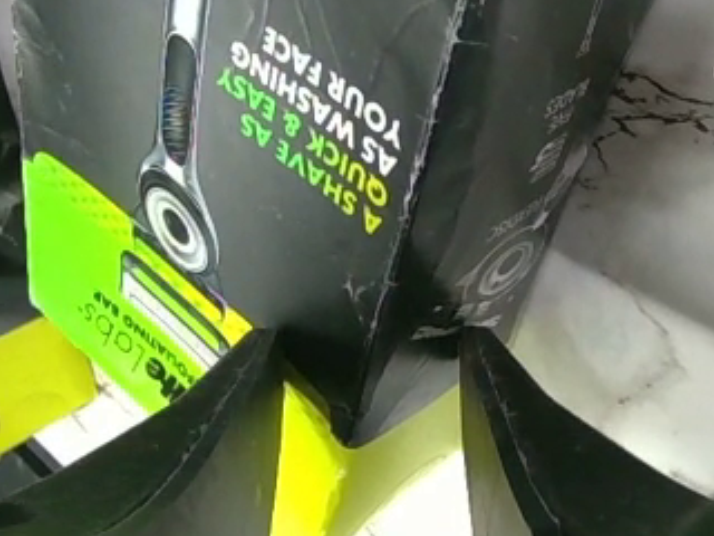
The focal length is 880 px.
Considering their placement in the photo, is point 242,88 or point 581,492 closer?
point 581,492

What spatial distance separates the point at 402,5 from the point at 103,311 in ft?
0.376

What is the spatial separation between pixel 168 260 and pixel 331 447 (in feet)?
0.151

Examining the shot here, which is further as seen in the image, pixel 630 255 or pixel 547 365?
pixel 547 365

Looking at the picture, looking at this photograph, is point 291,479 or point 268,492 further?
point 291,479

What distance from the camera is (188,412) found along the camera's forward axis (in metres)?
0.107

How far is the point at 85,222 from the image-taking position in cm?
18.0

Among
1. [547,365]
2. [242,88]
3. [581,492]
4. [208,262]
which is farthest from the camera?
[547,365]

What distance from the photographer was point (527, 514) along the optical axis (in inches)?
2.86

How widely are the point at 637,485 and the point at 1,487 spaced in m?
0.483

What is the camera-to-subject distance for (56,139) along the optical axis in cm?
17.5

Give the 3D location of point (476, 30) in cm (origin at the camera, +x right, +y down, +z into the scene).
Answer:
(1.4, -2.8, 10.1)

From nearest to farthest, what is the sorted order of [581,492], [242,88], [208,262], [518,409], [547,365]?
[581,492] < [518,409] < [242,88] < [208,262] < [547,365]

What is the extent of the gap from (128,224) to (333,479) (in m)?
0.062

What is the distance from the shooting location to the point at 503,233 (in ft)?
0.452

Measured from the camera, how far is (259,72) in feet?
0.411

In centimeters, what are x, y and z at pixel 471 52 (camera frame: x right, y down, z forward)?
(1.4, -2.6, 10.3)

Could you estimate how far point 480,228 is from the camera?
132 mm

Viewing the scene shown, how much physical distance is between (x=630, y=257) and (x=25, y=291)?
0.589 ft

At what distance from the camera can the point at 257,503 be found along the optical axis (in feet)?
0.395

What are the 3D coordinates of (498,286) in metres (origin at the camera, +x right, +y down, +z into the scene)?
(0.024, 0.003, 0.149)

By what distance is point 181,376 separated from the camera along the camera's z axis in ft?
0.587

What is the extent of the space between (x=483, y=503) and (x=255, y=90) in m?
0.066
